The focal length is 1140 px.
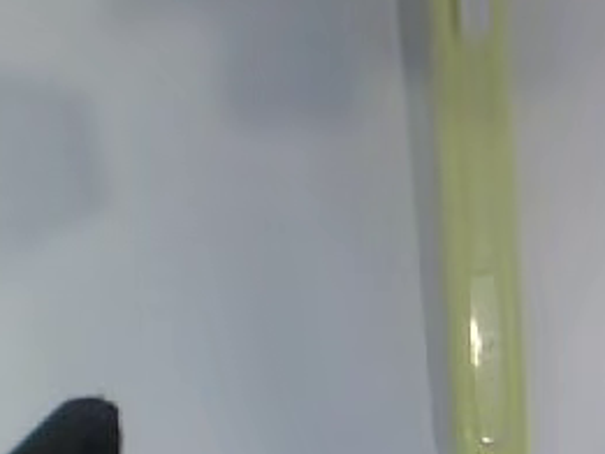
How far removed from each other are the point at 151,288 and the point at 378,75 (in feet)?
0.206

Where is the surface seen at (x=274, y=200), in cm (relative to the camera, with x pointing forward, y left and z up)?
(23.0, 0.6, 0.5)

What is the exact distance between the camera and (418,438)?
0.238 m

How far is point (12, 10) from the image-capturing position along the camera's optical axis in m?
0.220

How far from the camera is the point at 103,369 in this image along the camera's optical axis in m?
0.228

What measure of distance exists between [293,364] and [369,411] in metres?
0.019

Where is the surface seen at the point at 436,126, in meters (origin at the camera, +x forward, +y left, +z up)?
(0.229, -0.027, 0.020)

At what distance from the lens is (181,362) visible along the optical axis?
23.0 cm

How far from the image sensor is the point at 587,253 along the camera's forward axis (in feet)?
0.789

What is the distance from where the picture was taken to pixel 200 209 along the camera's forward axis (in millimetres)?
228

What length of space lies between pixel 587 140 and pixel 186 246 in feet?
0.285

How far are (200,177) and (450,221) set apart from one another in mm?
51

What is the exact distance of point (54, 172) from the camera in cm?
22.4

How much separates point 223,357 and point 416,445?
0.044 meters

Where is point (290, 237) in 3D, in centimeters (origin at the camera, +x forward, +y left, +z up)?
(23.1, 0.2, -0.2)

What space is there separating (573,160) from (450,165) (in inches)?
1.17

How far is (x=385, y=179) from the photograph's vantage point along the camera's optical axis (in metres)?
0.233

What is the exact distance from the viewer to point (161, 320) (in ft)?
0.751
